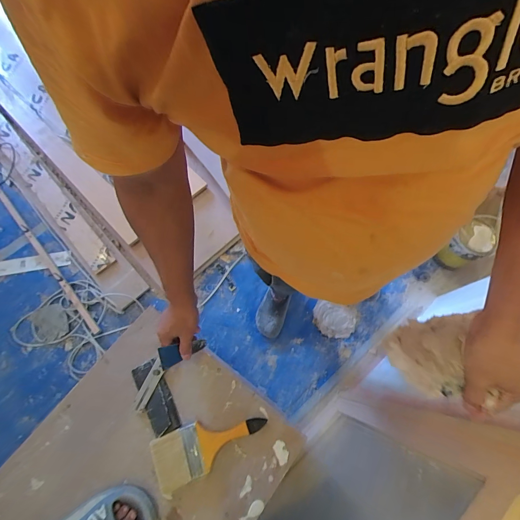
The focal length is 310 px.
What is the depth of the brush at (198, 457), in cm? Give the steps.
Opposite edges: (159, 489), (267, 419)
Real size across the view ≈ 25.7 cm
Apparent size = √((267 − 159)² + (489 − 419)²) = 129 px
Depth = focal length × real size ÷ apparent size = 310 × 25.7 ÷ 129 = 61.8 cm
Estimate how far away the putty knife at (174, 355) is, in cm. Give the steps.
Opposite edges: (159, 360), (204, 340)
Real size across the view ≈ 10.2 cm
Apparent size = √((204 − 159)² + (360 − 340)²) = 49 px
Depth = focal length × real size ÷ apparent size = 310 × 10.2 ÷ 49 = 64.5 cm
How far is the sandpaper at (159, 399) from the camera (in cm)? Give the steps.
Opposite edges: (142, 364), (169, 432)
Real size across the view ≈ 15.3 cm
Apparent size = √((169 − 142)² + (432 − 364)²) = 73 px
Depth = focal length × real size ÷ apparent size = 310 × 15.3 ÷ 73 = 65.0 cm
